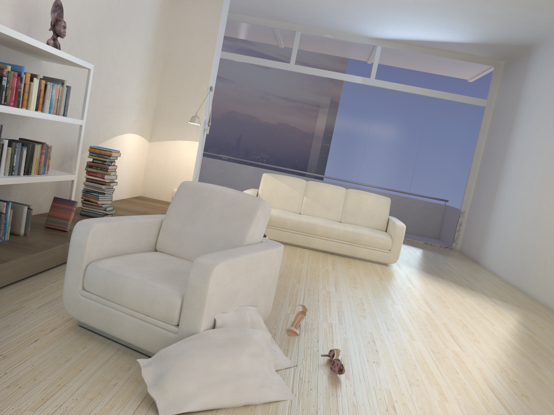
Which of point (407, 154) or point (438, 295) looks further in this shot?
point (407, 154)

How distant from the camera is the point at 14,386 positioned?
1944 millimetres

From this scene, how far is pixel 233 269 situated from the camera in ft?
7.94

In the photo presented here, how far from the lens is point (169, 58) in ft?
22.1

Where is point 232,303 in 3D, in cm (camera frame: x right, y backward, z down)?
(-23, -249, 50)

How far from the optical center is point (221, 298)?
237cm

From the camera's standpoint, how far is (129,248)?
2862 mm

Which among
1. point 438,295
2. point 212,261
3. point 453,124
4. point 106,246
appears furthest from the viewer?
point 453,124

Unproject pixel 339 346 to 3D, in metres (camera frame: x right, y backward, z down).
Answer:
(0.40, -3.08, 0.89)

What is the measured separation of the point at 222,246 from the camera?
2.85 metres

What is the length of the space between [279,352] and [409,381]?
768 mm

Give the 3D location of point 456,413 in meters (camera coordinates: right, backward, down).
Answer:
(0.92, -2.47, 1.06)

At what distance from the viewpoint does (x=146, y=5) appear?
5.83 m

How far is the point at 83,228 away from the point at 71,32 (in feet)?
8.58

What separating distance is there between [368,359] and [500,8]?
546cm

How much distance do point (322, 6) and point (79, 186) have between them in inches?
191

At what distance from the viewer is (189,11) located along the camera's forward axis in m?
6.65

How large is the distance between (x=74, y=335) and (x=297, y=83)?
1361cm

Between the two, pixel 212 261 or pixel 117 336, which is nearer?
pixel 212 261

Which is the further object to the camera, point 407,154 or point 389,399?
point 407,154

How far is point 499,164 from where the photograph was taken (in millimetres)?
7954

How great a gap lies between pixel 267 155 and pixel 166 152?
27.5ft

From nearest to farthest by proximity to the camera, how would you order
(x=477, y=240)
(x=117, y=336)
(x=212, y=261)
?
(x=212, y=261), (x=117, y=336), (x=477, y=240)
